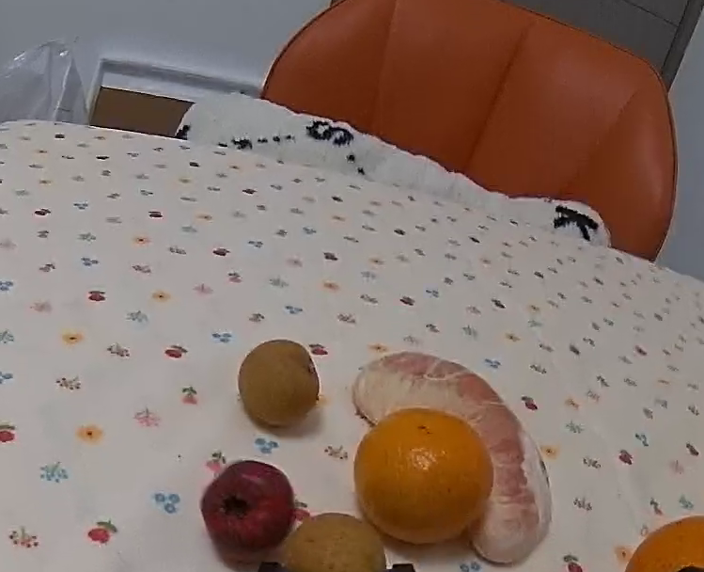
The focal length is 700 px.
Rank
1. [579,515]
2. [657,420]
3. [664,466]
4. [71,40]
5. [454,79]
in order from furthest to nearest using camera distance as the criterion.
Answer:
[71,40]
[454,79]
[657,420]
[664,466]
[579,515]

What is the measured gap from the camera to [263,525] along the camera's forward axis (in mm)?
160

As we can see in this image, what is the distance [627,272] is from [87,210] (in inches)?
14.35

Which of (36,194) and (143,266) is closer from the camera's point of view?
(143,266)

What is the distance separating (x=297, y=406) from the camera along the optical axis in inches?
8.44

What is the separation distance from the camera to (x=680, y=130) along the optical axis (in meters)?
1.61

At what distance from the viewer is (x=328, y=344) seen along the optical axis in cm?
27.4

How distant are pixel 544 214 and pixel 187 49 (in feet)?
3.74

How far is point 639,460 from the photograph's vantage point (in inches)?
10.45

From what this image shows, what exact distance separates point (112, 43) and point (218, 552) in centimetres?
160.2

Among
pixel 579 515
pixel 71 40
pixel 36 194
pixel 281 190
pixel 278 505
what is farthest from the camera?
pixel 71 40

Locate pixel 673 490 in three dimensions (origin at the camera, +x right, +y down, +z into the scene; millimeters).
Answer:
(131, 78, 253)

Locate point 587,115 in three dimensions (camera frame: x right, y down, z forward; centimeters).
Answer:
(26.8, -20.4, 76.2)

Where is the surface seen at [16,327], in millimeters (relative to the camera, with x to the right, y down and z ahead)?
(-118, 11, 227)

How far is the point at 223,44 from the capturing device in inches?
61.87

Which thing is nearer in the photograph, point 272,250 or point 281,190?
point 272,250

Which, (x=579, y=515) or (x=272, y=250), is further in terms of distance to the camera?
(x=272, y=250)

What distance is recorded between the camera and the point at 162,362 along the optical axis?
23.3 cm

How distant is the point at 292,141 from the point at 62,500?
591 mm

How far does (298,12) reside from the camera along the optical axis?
155.6cm

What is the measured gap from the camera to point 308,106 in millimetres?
782

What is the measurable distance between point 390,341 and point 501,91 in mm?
607

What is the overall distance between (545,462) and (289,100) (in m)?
0.62
